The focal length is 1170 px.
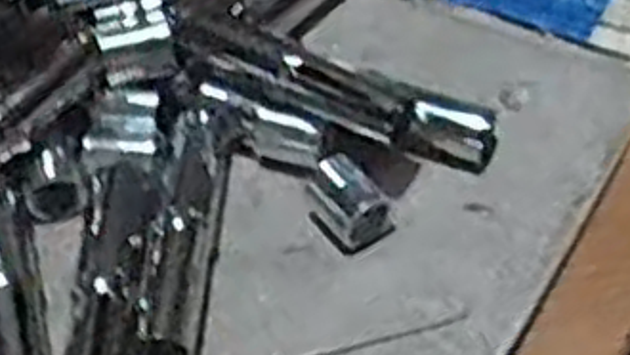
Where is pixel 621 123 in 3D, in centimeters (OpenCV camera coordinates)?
(15.1, -2.7, 58.0)

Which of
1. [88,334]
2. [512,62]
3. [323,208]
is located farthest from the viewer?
[512,62]

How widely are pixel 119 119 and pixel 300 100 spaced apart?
0.087 meters

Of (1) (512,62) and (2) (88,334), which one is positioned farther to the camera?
(1) (512,62)

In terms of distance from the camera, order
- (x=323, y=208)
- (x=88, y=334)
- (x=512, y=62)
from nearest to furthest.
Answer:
(x=88, y=334)
(x=323, y=208)
(x=512, y=62)

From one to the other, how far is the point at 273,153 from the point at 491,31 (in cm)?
15.3

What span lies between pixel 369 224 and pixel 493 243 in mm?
58

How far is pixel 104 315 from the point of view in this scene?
19.27 inches

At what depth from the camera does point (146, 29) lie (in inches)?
21.73

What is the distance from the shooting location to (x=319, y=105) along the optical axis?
1.781 feet

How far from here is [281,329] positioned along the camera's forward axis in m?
0.509

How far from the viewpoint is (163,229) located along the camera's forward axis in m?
0.515

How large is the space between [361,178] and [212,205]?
71 millimetres

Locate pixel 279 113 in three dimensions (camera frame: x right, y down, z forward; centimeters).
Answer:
(-1.7, -3.0, 55.1)

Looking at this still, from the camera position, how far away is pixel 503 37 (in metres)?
0.630

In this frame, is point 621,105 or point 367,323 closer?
point 367,323

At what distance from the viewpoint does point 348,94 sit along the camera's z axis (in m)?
0.535

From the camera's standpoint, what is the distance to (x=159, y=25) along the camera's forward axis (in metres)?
0.552

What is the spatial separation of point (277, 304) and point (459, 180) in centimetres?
11.0

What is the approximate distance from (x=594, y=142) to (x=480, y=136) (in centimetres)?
6.1

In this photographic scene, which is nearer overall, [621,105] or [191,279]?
[191,279]

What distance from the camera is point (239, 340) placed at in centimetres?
50.6

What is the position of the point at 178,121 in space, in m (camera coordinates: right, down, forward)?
(-0.065, -0.027, 0.557)
